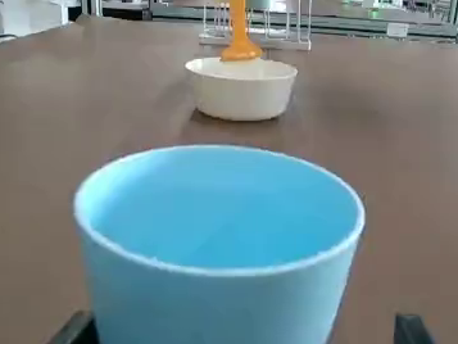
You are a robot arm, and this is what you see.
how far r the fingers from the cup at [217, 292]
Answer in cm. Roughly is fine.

6

